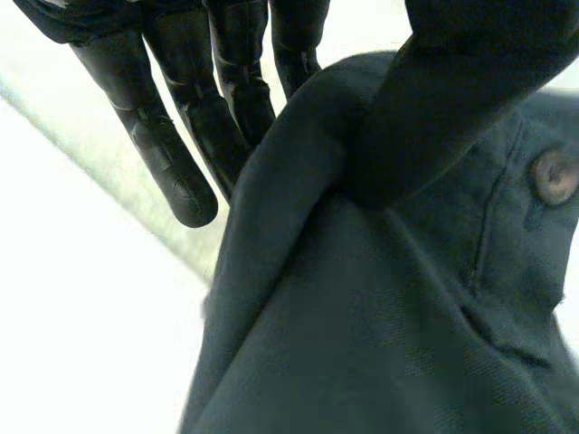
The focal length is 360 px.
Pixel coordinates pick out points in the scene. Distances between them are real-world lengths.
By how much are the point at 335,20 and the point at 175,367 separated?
547 millimetres

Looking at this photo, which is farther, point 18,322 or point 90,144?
point 90,144

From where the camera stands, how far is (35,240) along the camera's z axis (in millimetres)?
451

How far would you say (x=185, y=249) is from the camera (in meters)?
0.591

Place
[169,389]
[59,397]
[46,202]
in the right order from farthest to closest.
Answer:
1. [46,202]
2. [169,389]
3. [59,397]

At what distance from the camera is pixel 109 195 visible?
1.901ft

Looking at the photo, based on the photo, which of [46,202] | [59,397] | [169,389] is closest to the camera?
[59,397]

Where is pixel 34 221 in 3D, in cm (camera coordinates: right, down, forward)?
(-34.0, 0.1, 46.8)

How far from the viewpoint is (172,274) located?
1.793ft

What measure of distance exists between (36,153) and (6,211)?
126 millimetres

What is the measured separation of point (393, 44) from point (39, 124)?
1.890 ft

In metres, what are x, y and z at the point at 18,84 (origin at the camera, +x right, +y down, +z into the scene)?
(-0.429, -0.214, 0.556)

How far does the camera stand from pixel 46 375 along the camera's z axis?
368mm

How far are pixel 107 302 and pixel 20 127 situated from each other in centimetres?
33.2

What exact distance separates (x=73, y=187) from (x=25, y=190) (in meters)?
0.062

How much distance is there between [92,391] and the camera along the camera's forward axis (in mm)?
378

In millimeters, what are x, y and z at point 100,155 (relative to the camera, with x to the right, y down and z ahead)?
(-306, -104, 570)

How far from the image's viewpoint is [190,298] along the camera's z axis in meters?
0.532

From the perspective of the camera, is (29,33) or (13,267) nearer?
(13,267)

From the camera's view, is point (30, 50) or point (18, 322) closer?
point (18, 322)

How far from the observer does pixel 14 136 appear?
0.535 metres

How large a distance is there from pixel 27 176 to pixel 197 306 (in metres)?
0.308

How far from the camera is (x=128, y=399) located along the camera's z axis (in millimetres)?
397
